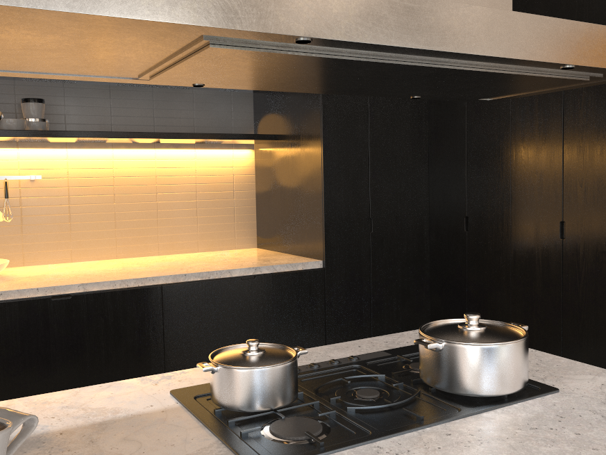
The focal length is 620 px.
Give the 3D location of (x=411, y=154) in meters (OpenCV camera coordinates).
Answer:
(0.76, -0.51, 4.33)

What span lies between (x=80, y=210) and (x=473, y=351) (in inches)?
134

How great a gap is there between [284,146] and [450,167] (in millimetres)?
1162

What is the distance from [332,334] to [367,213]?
84 cm

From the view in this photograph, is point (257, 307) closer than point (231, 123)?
Yes

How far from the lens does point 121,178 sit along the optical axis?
433 cm

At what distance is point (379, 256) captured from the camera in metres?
4.24

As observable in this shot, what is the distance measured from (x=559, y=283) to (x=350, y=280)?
4.19 ft

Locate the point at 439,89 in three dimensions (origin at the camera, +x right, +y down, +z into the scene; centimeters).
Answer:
(34, -34, 154)

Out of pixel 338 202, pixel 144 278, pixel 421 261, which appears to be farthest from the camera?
pixel 421 261

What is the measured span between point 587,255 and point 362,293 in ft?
4.68

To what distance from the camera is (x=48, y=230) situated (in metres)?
4.10

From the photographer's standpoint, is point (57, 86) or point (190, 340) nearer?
point (190, 340)

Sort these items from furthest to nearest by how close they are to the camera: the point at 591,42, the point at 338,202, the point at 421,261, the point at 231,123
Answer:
the point at 231,123 > the point at 421,261 > the point at 338,202 > the point at 591,42

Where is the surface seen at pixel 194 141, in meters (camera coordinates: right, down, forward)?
(-0.77, -0.62, 4.37)

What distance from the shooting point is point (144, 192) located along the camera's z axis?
4.42m

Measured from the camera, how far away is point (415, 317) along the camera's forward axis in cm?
443

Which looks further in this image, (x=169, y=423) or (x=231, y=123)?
(x=231, y=123)

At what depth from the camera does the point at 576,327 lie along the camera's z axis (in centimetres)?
346

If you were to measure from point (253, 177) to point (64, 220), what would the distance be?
1.46 meters

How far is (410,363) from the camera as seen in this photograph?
1.74 meters

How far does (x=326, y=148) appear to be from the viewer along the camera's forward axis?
3.98 metres

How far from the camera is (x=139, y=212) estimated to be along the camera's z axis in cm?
440
